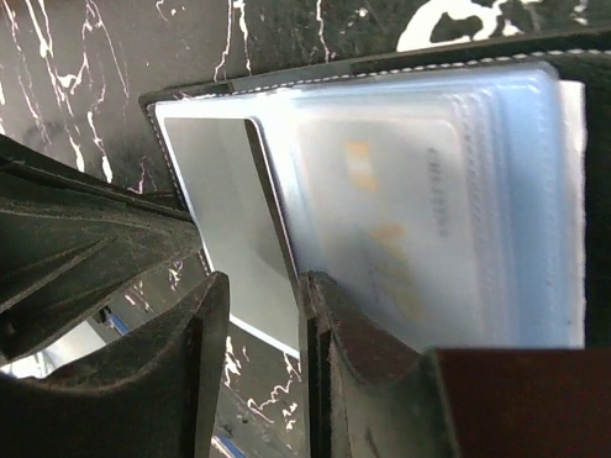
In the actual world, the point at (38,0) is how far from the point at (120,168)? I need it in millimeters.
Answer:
82mm
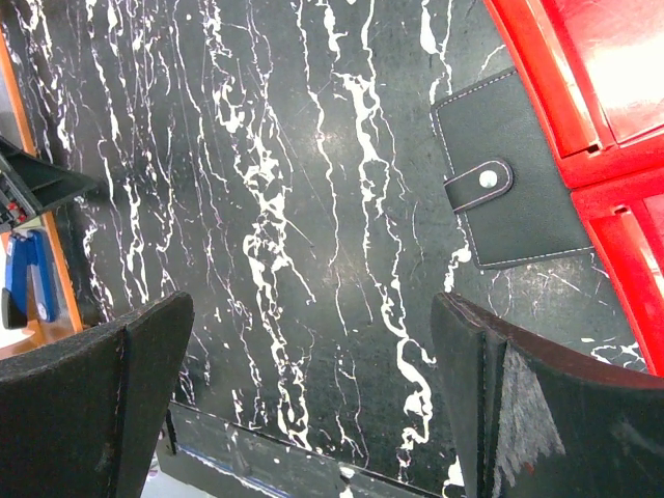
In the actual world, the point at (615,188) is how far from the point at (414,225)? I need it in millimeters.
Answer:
130mm
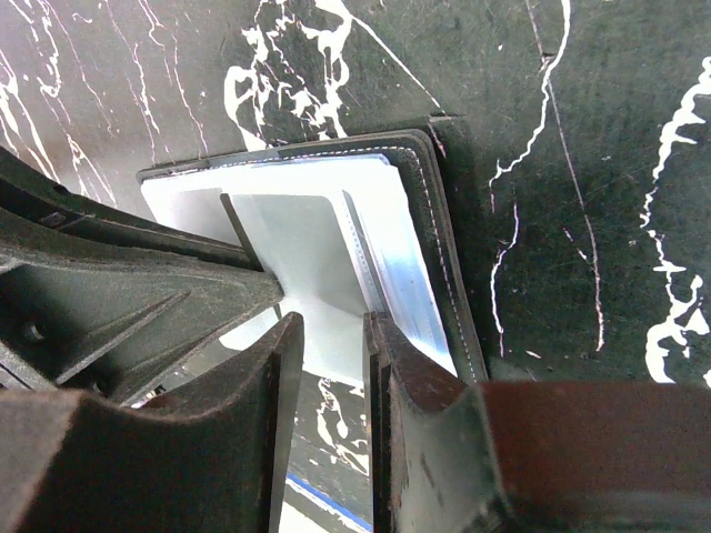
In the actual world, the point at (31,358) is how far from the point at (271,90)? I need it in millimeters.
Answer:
110mm
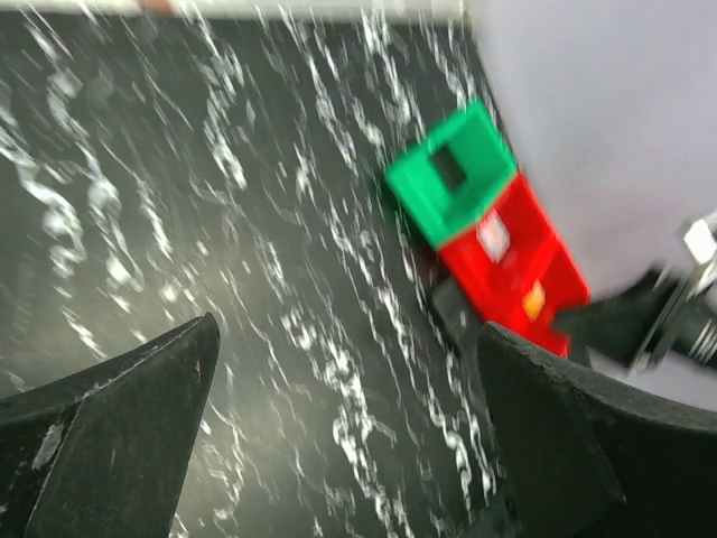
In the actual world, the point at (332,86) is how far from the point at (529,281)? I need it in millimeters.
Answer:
377mm
